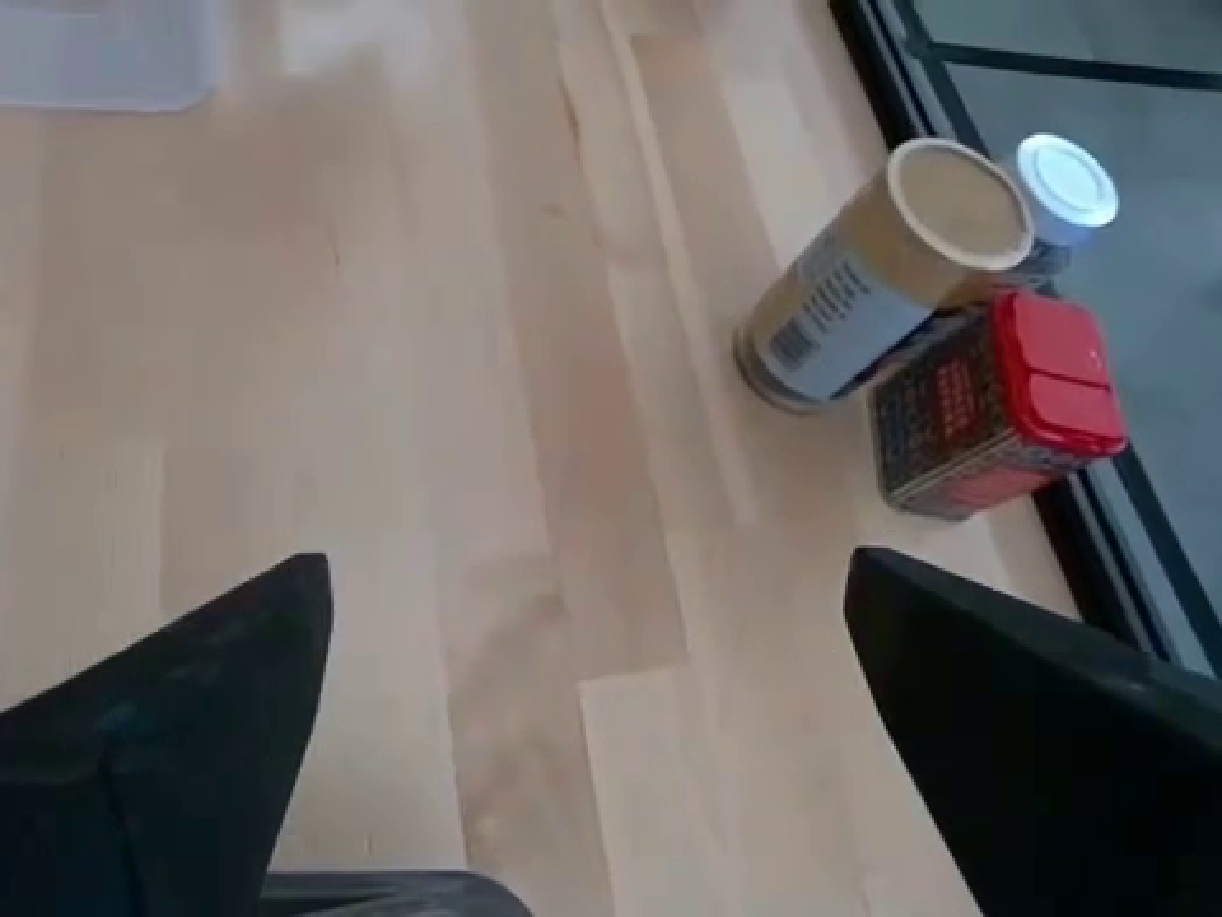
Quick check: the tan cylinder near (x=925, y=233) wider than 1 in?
Yes

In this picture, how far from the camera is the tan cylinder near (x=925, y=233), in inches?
11.0

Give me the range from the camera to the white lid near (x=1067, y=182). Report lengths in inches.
12.5

